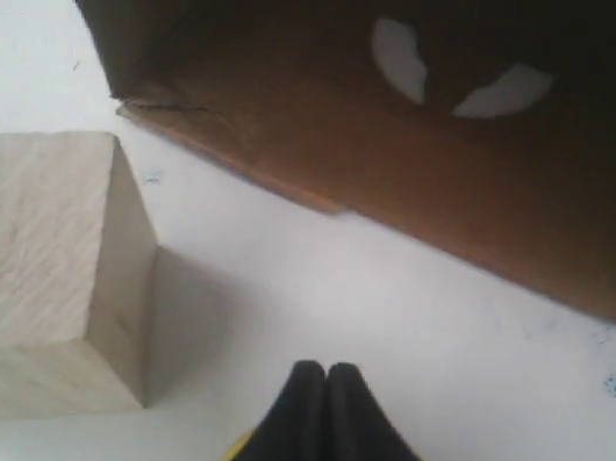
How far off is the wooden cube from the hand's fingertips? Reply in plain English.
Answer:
About 0.076 m from the wooden cube.
